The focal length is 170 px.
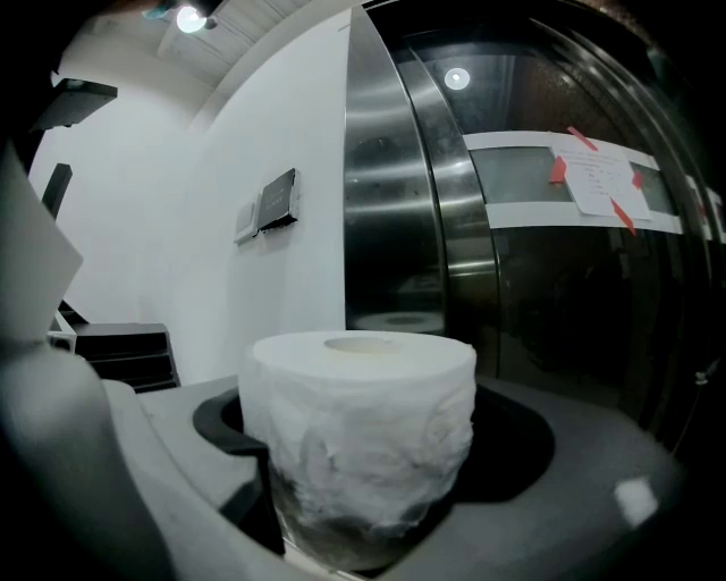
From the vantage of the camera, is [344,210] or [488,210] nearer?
[344,210]

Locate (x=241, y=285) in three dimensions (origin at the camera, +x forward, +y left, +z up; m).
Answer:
(0.295, 0.243, 0.009)

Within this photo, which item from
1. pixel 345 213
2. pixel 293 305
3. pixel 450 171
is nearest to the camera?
pixel 345 213

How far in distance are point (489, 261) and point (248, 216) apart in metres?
0.456

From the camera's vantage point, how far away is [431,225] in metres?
0.111

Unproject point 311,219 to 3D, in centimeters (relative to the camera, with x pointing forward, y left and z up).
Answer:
(22.1, 7.3, 9.7)

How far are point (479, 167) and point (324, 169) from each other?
319 millimetres

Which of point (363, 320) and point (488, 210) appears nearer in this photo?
point (363, 320)

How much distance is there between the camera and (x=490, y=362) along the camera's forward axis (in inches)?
10.13

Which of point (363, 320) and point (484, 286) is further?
point (484, 286)

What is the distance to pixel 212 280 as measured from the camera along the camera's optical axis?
0.364 metres

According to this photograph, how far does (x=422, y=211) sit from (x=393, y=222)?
0.023 meters

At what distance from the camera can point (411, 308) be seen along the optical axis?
0.378 feet

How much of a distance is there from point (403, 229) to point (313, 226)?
0.145 meters

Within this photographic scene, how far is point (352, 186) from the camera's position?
0.138 metres

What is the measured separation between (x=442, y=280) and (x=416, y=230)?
0.130 feet

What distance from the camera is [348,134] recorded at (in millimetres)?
143

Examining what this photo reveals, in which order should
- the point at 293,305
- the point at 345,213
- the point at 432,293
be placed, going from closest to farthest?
the point at 432,293 < the point at 345,213 < the point at 293,305

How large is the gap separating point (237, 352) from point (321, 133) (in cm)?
44.9

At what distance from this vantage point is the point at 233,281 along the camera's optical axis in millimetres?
311

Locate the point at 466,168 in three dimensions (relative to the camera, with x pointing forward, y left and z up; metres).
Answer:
(0.278, -0.211, 0.251)

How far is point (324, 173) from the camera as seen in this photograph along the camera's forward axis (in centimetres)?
21.5

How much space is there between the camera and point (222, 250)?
1.118 feet
